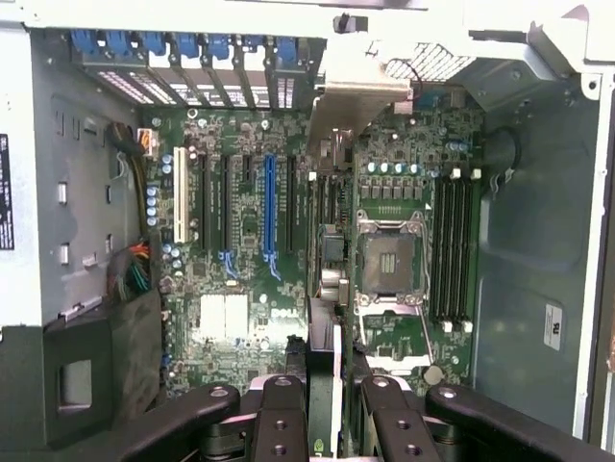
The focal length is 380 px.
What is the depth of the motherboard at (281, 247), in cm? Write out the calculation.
Real span ≈ 30.3 cm
Edges: (163, 251), (476, 242)
Apparent span = √((476 − 163)² + (251 − 242)²) = 313 px
Distance = focal length × real span ÷ apparent span = 380 × 30.3 ÷ 313 = 36.8 cm
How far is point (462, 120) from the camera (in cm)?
36.4
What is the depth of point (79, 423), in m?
0.233
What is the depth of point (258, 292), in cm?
36.5
